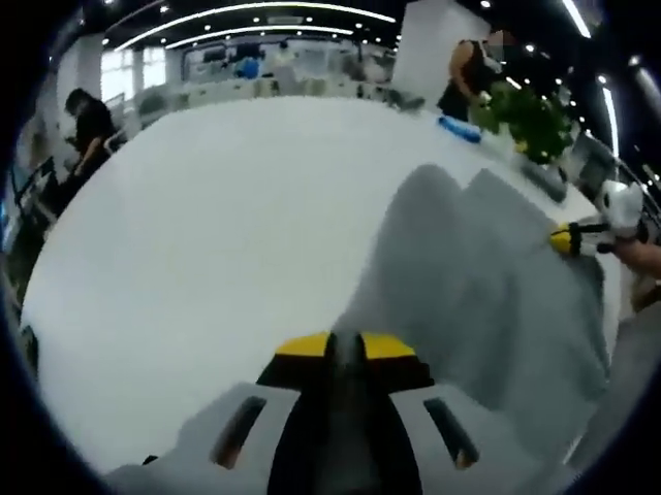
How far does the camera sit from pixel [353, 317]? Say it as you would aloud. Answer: fifteen centimetres
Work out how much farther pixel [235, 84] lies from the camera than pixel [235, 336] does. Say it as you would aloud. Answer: one hundred fifty-one centimetres
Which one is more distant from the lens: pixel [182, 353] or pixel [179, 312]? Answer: pixel [179, 312]
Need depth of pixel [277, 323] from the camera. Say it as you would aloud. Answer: fourteen centimetres
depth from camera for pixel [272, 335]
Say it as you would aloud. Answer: fourteen centimetres
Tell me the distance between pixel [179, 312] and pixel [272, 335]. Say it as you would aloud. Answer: eight centimetres
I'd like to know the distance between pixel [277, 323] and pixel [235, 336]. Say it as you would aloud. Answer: three centimetres
